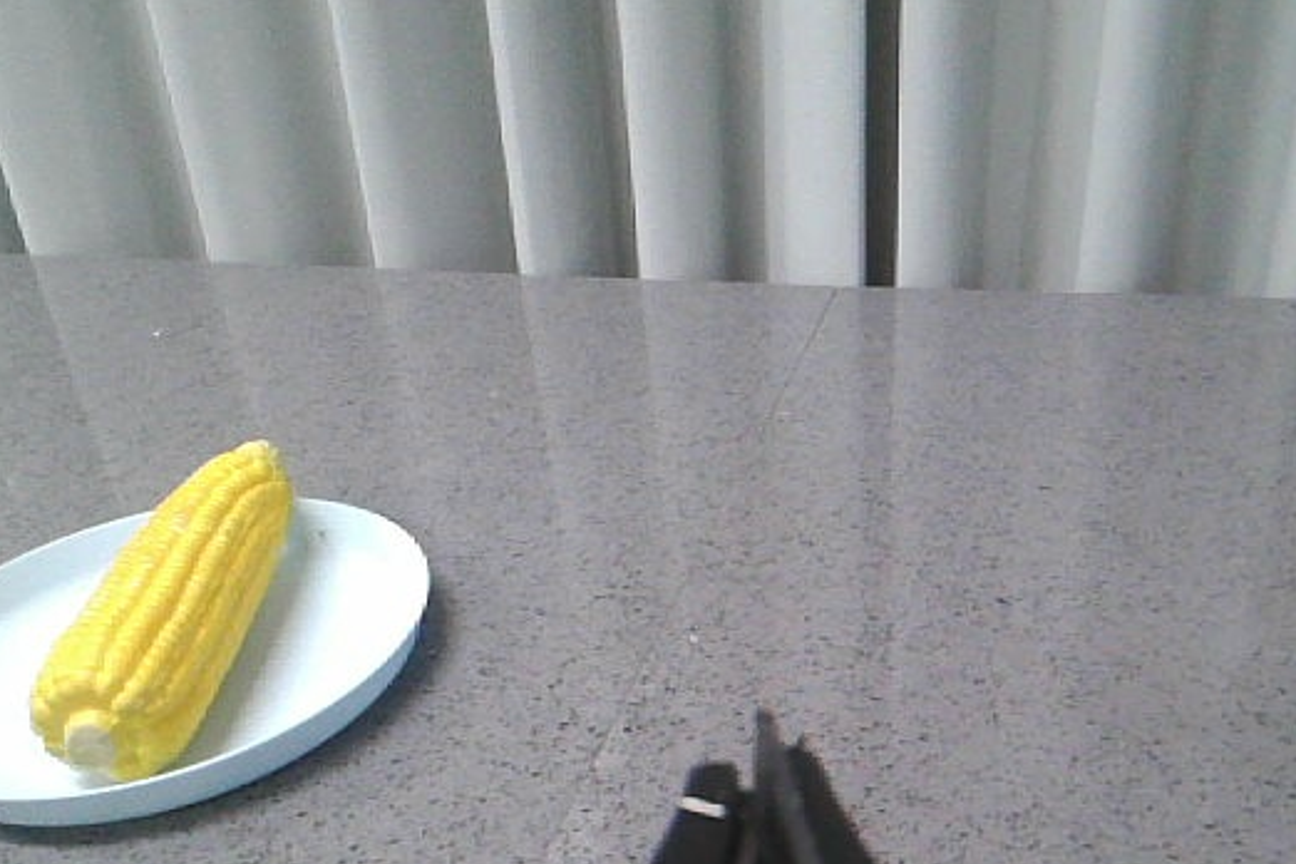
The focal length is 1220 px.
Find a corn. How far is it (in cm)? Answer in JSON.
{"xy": [135, 671], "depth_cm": 37.5}
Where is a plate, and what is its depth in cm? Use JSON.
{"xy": [333, 631], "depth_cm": 45.5}
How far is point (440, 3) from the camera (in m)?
0.790
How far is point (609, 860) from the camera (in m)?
0.355
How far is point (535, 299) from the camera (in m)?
0.792
